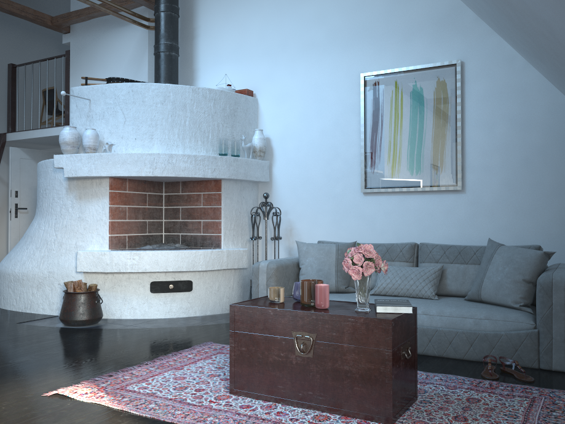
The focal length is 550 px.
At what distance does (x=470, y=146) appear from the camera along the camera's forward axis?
494 centimetres

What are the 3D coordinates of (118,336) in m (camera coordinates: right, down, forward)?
(-1.33, 1.02, 4.44)

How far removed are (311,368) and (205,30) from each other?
4834mm

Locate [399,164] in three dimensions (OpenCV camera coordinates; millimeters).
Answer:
(1119, -454, 5229)

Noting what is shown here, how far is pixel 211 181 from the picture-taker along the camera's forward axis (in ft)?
18.6

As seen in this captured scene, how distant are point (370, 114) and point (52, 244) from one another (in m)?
3.47

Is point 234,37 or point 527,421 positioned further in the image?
point 234,37

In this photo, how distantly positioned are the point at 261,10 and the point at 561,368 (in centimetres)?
461

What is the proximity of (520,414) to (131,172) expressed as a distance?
386 cm

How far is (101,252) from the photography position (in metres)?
5.19

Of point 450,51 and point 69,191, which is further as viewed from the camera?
point 69,191

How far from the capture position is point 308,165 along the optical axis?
18.9 feet

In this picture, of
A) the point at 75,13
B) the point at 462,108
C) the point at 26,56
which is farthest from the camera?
the point at 26,56

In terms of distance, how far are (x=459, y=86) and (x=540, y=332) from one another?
241 cm

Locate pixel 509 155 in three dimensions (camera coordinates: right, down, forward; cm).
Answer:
(199, -49, 478)

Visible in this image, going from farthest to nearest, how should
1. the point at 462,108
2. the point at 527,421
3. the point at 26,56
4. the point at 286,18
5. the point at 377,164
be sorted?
the point at 26,56 → the point at 286,18 → the point at 377,164 → the point at 462,108 → the point at 527,421

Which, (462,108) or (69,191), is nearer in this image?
(462,108)

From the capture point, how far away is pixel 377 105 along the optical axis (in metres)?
5.34

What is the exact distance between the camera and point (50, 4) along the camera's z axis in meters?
8.88

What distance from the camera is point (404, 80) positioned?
17.1 feet

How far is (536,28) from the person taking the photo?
129 inches

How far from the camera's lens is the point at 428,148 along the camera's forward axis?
5095 mm

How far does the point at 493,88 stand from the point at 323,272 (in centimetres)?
224
